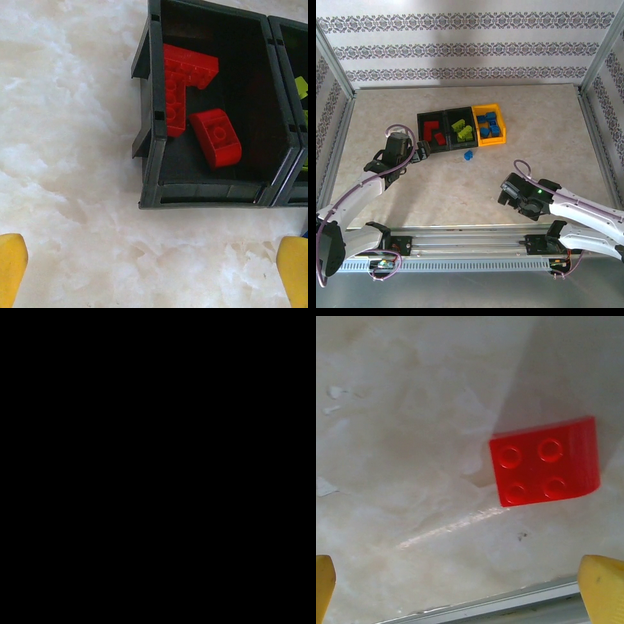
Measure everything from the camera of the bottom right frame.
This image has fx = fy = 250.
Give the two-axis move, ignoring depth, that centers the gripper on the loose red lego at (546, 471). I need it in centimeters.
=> 3.8 centimetres to the right, then 2.6 centimetres up
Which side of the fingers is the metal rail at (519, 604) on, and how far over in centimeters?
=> 3.8 centimetres to the right
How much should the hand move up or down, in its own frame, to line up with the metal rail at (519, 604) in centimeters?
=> 6.3 centimetres down
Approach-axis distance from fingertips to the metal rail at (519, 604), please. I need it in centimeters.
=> 3.2 centimetres
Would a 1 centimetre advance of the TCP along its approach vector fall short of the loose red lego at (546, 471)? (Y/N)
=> Y
